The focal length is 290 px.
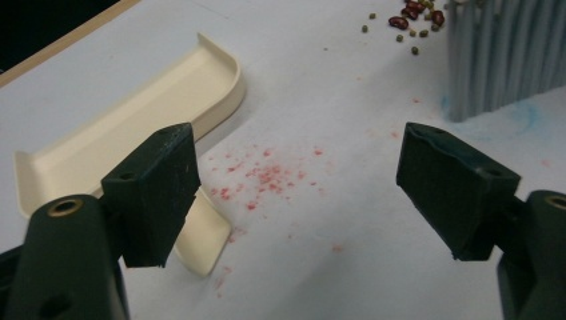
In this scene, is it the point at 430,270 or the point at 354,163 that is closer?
the point at 430,270

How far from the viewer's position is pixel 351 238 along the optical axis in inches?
5.62

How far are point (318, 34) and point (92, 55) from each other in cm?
24.9

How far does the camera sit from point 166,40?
29.2 cm

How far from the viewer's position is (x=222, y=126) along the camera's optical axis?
20.6cm

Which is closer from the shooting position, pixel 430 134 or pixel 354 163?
pixel 430 134

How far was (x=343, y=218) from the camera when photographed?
5.88 inches

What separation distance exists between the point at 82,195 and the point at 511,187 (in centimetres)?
10.6

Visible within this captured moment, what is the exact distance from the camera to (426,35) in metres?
0.205

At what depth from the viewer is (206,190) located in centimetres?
17.9

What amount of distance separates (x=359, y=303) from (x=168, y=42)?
0.286 meters

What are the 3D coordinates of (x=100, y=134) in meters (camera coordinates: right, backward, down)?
(-0.148, -0.234, -0.021)

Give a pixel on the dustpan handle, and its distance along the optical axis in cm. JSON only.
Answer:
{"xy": [203, 232], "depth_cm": 15.2}

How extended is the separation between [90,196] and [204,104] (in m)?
0.158

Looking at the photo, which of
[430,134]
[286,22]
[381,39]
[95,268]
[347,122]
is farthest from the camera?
[286,22]

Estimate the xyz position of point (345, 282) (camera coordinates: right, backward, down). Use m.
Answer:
(0.028, -0.133, 0.056)

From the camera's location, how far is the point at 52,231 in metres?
0.062

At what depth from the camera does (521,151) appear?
146 millimetres

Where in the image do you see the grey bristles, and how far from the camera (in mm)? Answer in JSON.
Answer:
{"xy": [503, 54], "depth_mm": 142}
